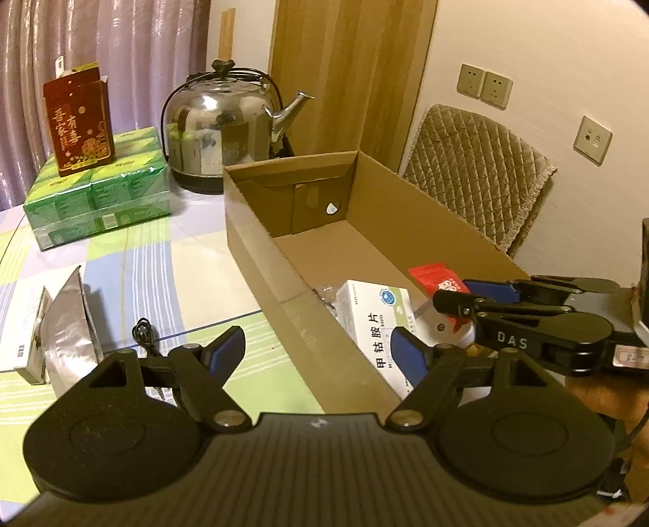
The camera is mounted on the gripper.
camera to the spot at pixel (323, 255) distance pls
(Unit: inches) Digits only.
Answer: 17.3
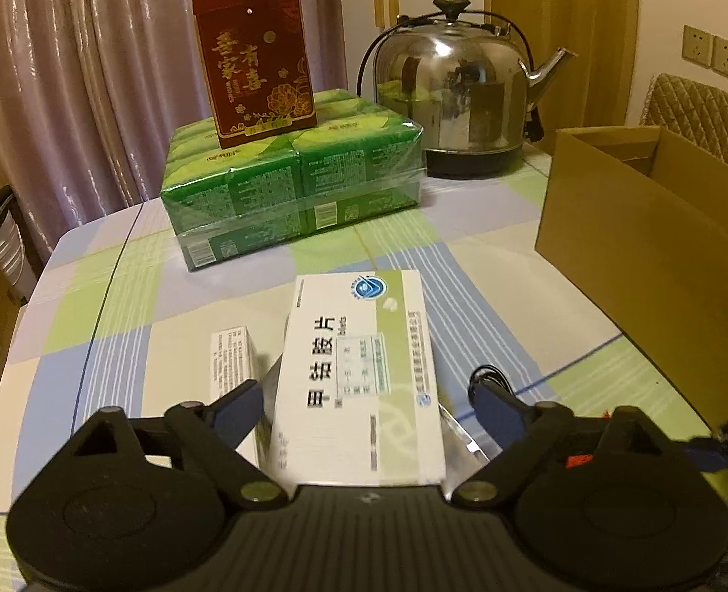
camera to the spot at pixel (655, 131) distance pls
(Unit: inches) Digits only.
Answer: 11.6
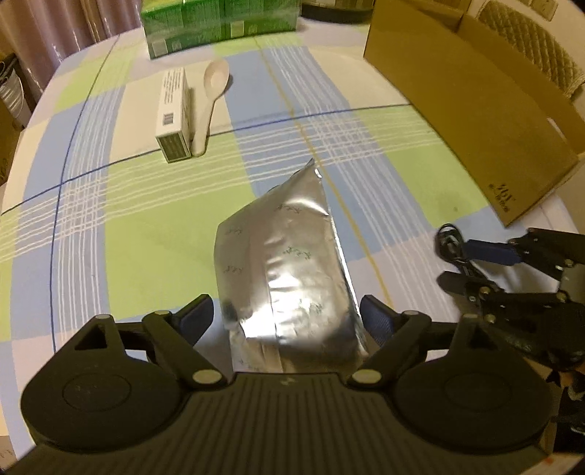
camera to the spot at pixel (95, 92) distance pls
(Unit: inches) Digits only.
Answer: 11.9
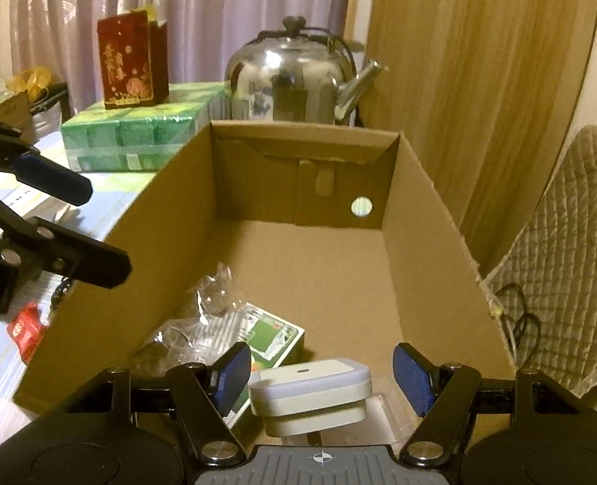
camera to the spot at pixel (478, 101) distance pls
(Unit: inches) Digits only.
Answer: 23.9
